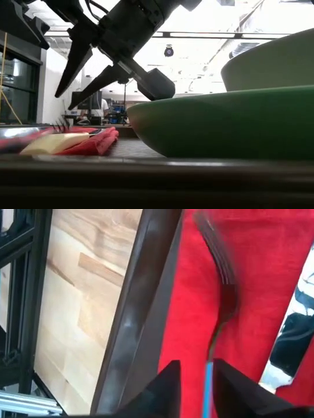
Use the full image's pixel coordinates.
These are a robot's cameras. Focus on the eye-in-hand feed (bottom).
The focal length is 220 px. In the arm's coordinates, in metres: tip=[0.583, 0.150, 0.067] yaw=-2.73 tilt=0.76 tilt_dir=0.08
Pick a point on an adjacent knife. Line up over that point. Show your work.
Adjacent knife: at (304, 310)
Where the gripper would land: (235, 352)
Gap right in the image: about 0.038 m
Gap up in the image: about 0.029 m
Image right, in the arm's axes = (cos(yaw), sin(yaw)) = (cos(-2.73), sin(-2.73)) = (-0.916, -0.400)
Image up, in the arm's axes = (-sin(yaw), cos(yaw)) = (0.400, -0.916)
Move = gap right * image right + gap up * image up = 0.038 * (-0.916, -0.400) + 0.029 * (0.400, -0.916) = (-0.023, -0.042) m
Goal = tip + move = (0.583, 0.150) + (-0.023, -0.042) = (0.560, 0.108) m
Distance to move = sqrt((-0.023)^2 + (-0.042)^2) = 0.048 m
Lined up already (within 0.02 m)? 0.048 >= 0.02, so no
